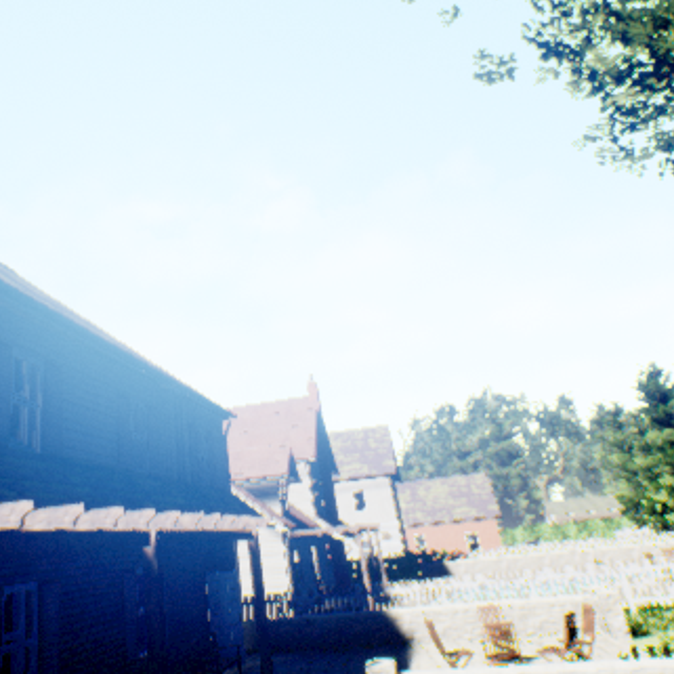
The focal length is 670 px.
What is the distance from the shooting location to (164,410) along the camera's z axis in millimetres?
17879

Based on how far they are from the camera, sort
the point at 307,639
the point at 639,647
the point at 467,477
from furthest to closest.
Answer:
the point at 467,477
the point at 307,639
the point at 639,647

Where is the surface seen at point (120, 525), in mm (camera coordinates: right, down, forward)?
(-2265, 1876, 7019)

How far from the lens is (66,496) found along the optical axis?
395 inches

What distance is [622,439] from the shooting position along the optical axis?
3092 inches

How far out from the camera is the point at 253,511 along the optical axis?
71.4 feet

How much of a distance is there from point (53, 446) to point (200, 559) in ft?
27.6

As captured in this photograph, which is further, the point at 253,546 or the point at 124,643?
the point at 124,643

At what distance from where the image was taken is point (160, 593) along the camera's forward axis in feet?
25.0

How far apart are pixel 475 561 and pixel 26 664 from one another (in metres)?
40.7

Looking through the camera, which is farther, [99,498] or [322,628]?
[322,628]

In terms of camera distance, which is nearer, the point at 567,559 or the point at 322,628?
the point at 322,628

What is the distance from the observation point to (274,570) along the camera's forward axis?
29889 millimetres

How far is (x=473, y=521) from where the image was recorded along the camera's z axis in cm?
7632

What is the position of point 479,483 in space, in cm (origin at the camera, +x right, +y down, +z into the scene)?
(1398, 1462, 8061)

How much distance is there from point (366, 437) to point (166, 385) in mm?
46149

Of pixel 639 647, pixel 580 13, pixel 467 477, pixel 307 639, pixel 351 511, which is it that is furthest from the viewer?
pixel 467 477

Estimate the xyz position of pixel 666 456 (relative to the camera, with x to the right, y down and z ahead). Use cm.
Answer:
(2556, 863, 6372)

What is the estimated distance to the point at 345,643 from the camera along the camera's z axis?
2144 cm

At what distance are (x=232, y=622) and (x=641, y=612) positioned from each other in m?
12.5

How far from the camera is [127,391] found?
50.8 ft

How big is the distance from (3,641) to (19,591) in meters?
0.71

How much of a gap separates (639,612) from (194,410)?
571 inches
